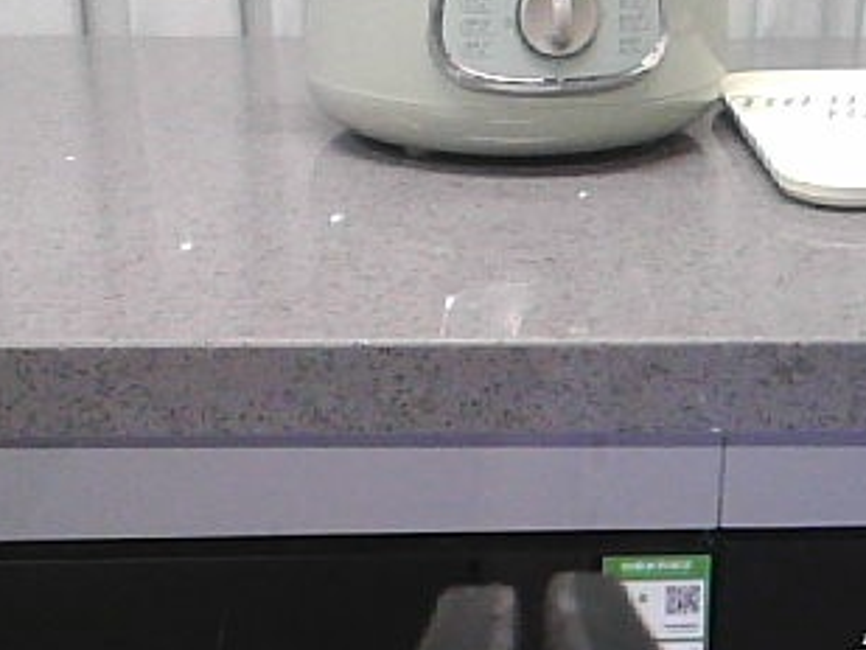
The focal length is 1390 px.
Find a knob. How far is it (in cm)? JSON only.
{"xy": [556, 12], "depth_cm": 67.7}
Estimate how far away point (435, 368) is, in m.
0.522
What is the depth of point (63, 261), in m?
0.601
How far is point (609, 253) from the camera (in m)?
0.613
